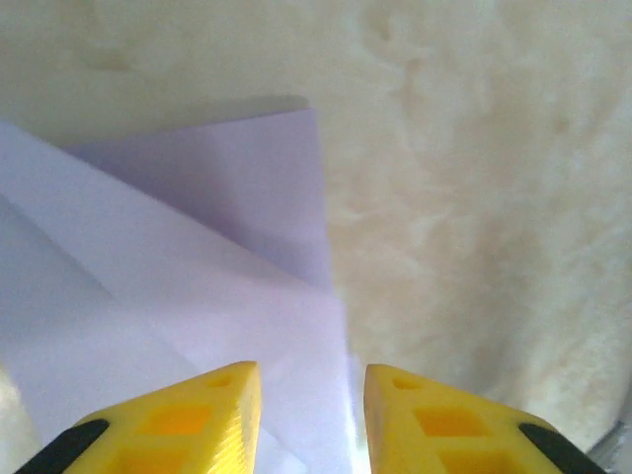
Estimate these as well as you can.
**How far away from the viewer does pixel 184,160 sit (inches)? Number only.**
4

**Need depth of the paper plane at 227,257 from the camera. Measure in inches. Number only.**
5

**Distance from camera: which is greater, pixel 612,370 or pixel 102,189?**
pixel 612,370

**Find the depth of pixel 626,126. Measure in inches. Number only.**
11

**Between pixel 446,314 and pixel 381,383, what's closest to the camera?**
pixel 381,383

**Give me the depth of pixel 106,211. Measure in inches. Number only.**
4

